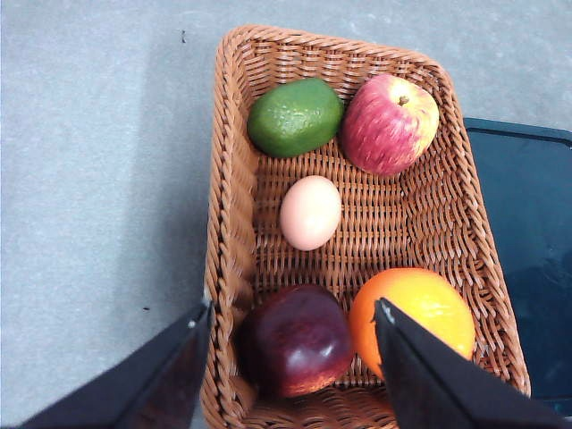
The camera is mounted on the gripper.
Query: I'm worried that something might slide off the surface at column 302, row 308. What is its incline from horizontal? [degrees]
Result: 21
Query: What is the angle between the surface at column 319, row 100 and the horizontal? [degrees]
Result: 19
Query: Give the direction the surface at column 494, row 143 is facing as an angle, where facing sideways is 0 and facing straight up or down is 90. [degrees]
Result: 89
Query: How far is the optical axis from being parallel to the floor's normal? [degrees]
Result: 27
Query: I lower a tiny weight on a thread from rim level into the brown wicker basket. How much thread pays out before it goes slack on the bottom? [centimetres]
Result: 5.4
